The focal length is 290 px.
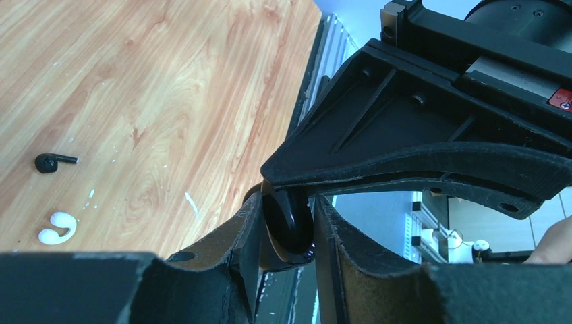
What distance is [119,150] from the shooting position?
1.002 ft

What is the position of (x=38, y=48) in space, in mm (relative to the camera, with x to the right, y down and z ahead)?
(-236, -109, 269)

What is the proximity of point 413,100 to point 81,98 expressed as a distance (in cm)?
30.9

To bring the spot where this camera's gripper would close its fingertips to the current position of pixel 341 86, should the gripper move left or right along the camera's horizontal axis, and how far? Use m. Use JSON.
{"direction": "right", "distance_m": 0.027}

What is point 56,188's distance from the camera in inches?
10.27

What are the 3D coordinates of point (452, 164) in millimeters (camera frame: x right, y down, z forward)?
(66, 0, 118)

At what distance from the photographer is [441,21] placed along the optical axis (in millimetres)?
121

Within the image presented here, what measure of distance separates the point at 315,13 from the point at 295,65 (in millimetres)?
188

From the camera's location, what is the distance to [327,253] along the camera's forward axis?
89mm

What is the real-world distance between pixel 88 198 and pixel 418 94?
0.30 metres

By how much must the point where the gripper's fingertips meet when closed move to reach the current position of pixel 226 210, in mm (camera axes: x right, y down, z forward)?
(-86, 44, 242)

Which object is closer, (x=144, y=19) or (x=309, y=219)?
(x=309, y=219)

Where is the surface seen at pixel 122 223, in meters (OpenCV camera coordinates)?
(-0.172, 0.059, 0.296)

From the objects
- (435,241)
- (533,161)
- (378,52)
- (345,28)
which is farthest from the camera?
(435,241)

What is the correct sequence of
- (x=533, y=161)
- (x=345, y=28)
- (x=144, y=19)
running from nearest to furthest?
(x=533, y=161), (x=144, y=19), (x=345, y=28)

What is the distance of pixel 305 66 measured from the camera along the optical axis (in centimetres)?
59.5

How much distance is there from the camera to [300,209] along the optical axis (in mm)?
139

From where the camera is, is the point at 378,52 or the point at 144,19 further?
the point at 144,19

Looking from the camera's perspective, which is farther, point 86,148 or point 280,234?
point 86,148

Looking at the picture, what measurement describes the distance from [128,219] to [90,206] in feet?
0.12

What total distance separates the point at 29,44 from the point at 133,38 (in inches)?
3.91

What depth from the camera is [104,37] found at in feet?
1.03

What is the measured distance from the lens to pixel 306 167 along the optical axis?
5.51 inches

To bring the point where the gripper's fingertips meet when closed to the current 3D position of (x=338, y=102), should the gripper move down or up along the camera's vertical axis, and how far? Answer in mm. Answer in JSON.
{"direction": "up", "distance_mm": 49}

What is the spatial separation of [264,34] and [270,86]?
3.82 inches

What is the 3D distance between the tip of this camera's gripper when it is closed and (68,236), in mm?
229

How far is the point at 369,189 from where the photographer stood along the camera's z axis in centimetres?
14.8
